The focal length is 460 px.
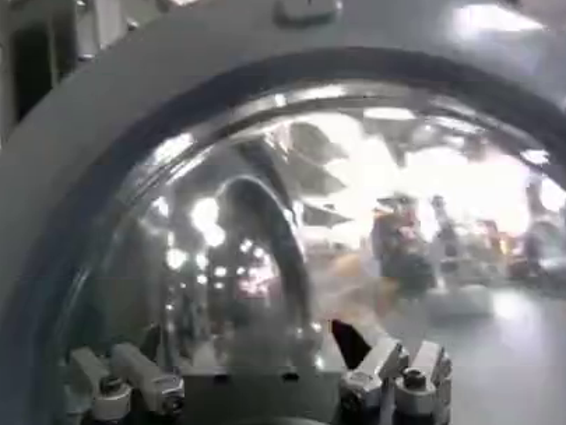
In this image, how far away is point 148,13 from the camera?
57.3 centimetres

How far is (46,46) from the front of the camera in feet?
1.581

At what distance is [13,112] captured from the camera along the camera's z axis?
0.376 metres

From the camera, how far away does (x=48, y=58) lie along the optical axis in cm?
47.9

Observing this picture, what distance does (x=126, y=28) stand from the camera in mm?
533

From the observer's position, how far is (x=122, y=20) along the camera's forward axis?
0.526 m
